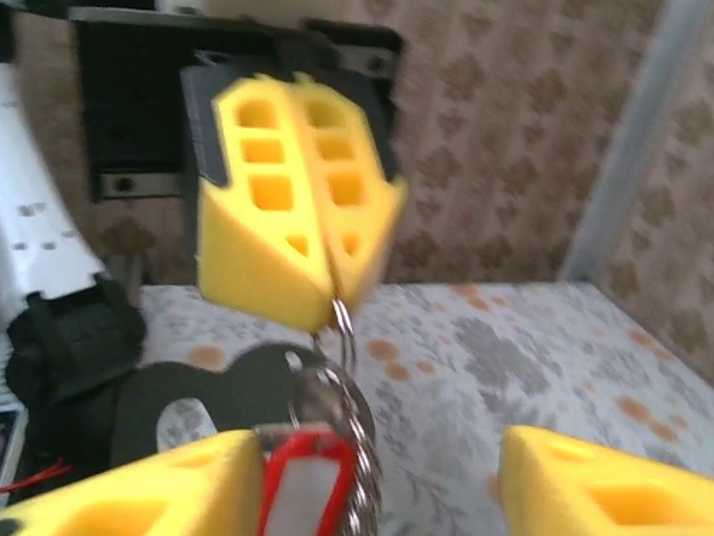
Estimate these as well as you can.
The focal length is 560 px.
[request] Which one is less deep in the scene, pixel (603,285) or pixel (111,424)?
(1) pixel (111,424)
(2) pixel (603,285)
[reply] 1
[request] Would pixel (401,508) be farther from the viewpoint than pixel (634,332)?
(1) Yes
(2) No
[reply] 2
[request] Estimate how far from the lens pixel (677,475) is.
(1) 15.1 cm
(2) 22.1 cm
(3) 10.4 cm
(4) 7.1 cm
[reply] 4
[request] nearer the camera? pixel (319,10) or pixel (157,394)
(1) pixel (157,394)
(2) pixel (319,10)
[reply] 2
